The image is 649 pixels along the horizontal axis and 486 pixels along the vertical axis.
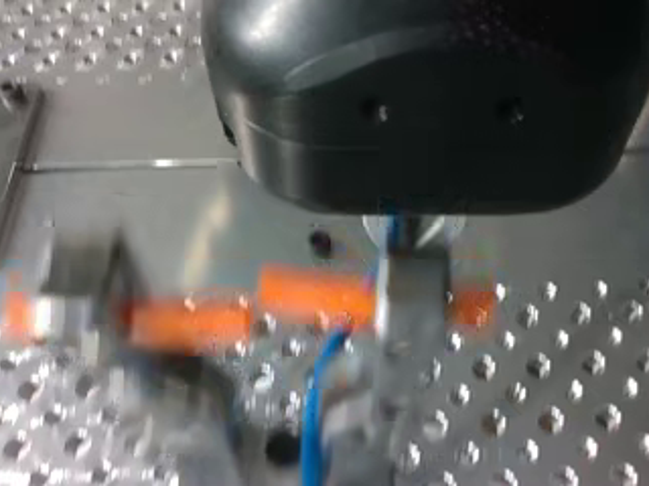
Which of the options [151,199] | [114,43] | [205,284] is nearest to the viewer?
[205,284]

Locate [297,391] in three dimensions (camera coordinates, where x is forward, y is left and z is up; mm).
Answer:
(218, 10, -53)

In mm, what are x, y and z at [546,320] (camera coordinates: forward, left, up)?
(229, -84, -30)

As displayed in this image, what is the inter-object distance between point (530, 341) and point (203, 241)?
0.13 meters

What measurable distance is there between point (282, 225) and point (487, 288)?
0.09 m

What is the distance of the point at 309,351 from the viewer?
22.6cm

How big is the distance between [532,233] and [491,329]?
4.9 centimetres

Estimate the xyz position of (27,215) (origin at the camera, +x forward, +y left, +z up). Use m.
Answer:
(0.265, 0.123, 0.011)

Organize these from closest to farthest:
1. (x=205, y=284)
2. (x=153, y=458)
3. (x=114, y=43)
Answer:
1. (x=153, y=458)
2. (x=205, y=284)
3. (x=114, y=43)

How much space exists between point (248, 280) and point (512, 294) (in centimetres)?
10.3

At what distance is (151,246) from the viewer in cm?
25.5

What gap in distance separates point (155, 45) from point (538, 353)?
23.9cm

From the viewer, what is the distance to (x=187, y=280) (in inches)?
9.64

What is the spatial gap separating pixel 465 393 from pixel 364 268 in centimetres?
6.3

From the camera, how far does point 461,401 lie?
21.2cm

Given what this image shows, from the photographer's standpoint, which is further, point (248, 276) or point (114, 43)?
point (114, 43)

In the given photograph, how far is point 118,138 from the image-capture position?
28.8 cm

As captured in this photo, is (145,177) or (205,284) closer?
(205,284)

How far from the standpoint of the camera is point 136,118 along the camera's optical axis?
29.4cm

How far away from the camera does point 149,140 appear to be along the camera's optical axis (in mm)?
287

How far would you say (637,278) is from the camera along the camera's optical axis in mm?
237

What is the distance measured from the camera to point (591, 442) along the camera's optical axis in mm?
203

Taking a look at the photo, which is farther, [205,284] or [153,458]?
[205,284]
